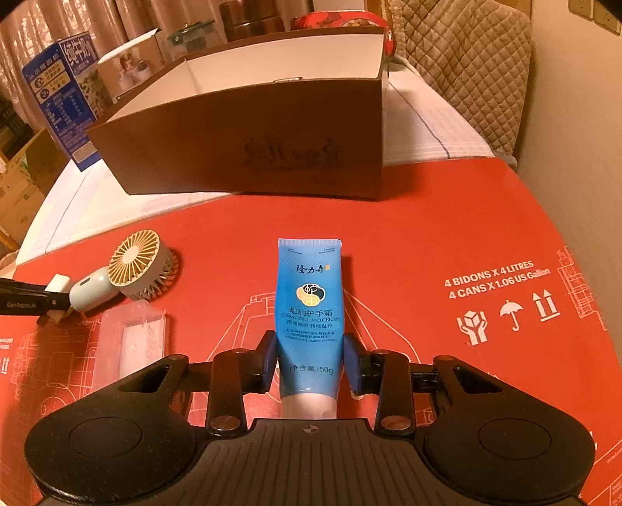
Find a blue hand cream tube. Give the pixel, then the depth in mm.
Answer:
(308,304), 153 mm

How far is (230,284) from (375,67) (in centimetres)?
36.1

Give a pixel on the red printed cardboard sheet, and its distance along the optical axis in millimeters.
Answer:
[446, 233], 231 millimeters

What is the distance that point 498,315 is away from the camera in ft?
0.597

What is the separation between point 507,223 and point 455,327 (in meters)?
0.126

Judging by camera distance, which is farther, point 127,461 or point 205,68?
point 205,68

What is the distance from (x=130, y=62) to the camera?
0.369 m

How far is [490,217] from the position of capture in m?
0.233

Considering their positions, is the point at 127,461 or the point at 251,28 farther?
the point at 251,28

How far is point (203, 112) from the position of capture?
8.31 inches

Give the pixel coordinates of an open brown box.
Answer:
(248, 155)

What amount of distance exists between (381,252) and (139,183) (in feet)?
1.001

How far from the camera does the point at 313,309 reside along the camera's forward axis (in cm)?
15.0

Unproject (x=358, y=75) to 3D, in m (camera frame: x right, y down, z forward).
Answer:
(0.072, -0.289, 0.360)

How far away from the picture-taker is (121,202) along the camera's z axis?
338 mm

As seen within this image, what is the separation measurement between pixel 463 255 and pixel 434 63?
0.537 metres

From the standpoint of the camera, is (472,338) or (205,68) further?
(205,68)

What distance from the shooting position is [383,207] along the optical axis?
25.8 centimetres

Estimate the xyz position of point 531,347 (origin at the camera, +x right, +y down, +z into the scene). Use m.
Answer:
(0.162, 0.057, 0.162)

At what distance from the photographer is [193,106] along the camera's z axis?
206mm
